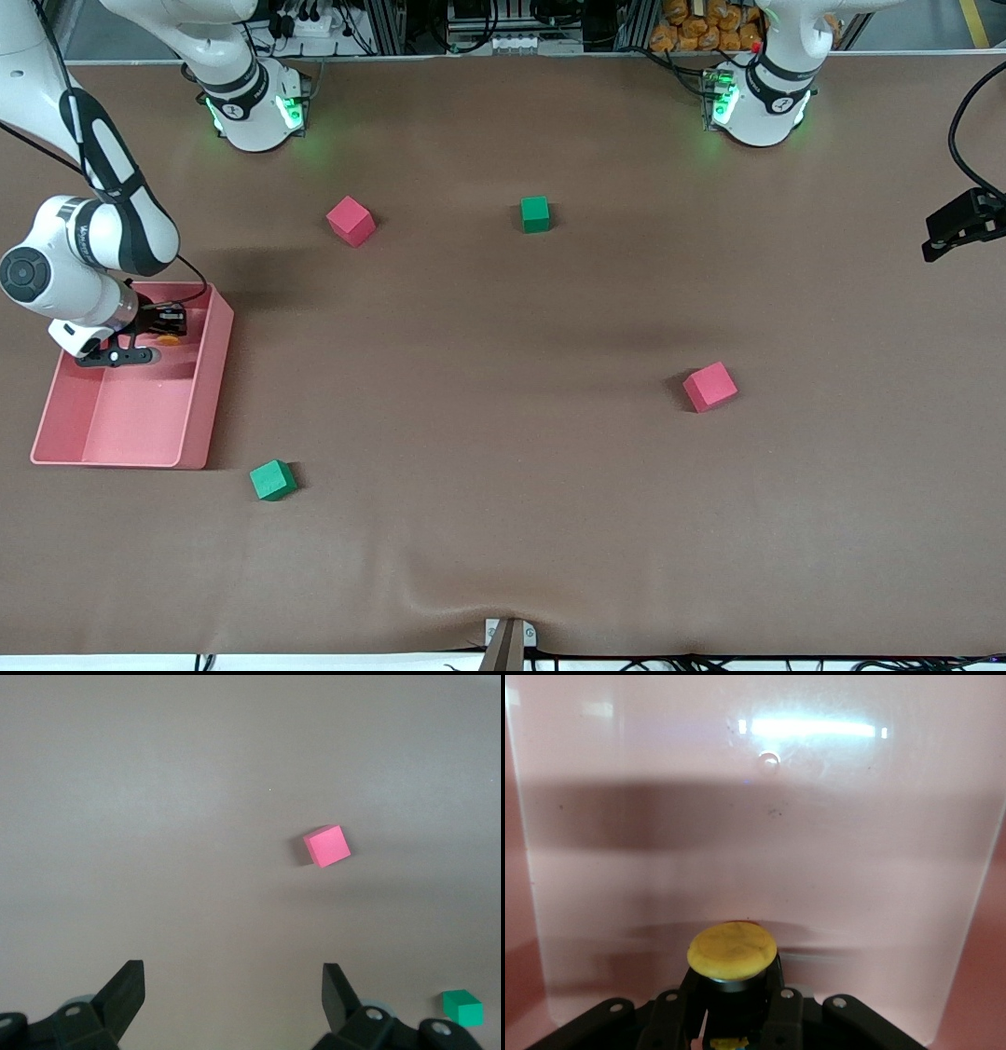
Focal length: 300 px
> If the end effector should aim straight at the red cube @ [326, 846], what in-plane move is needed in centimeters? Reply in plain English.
To line the gripper up with the red cube @ [326, 846], it should move 14.3 cm to the right and 6.3 cm up.
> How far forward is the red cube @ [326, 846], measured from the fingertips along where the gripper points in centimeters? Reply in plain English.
The red cube @ [326, 846] lies ahead of the gripper tips, along the gripper axis, by 39.1 cm.
